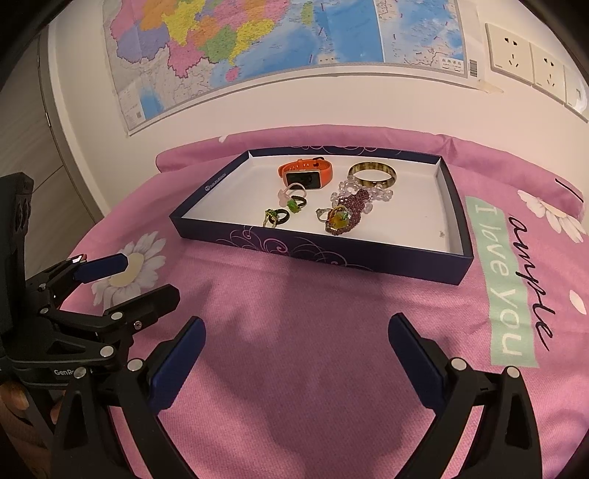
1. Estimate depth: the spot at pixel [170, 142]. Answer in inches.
19.8
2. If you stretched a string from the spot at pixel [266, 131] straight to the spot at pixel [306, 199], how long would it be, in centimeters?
22.8
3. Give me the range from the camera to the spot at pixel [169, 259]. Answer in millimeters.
225
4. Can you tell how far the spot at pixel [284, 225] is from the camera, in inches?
8.9
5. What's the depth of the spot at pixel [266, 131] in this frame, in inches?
15.1
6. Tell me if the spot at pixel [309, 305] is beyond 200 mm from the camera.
No
